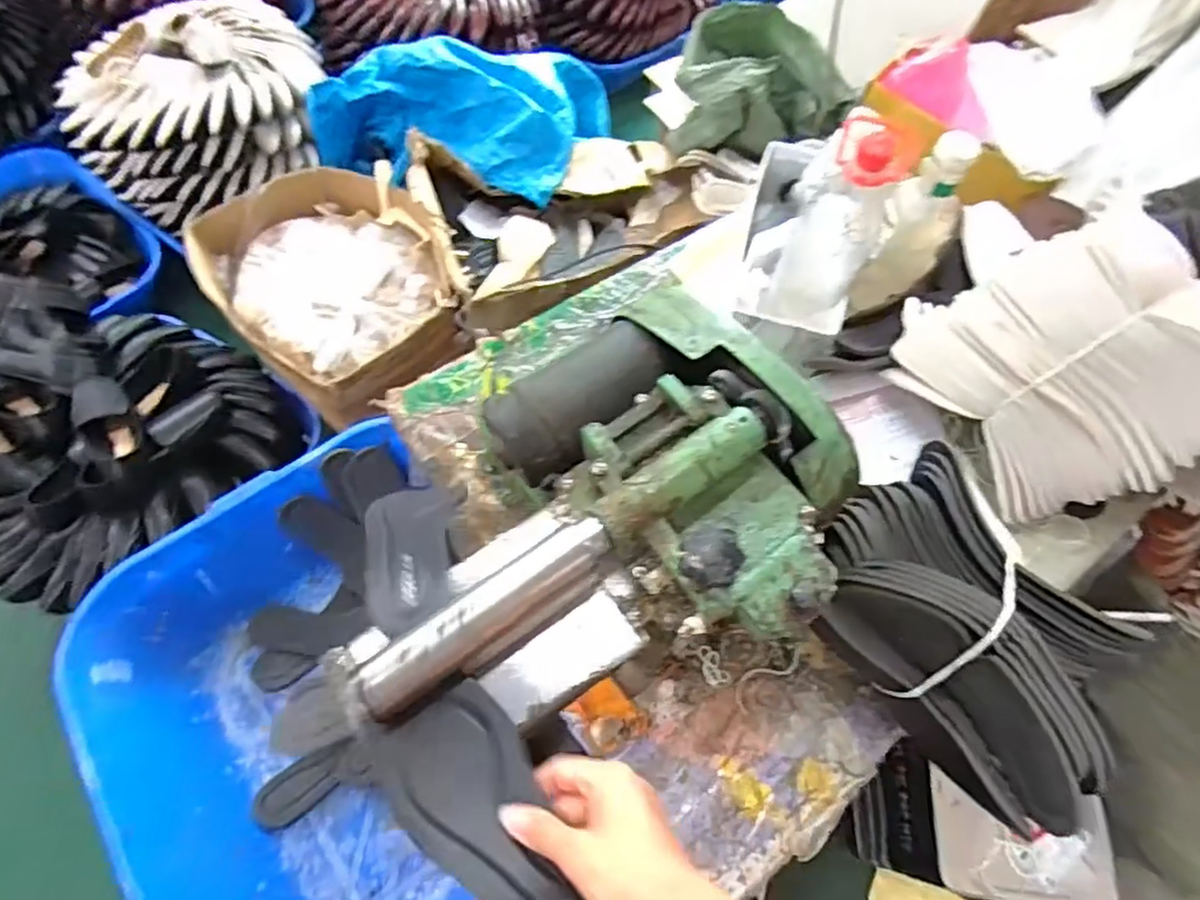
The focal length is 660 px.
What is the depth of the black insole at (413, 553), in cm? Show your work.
Edges: (405, 489), (407, 631)
Actual size ≈ 11.1 cm
Size in pixels = √((407 − 405)² + (631 − 489)²) = 142 px
Depth = focal length × actual size / size in pixels = 660 × 11.1 / 142 = 51.6 cm
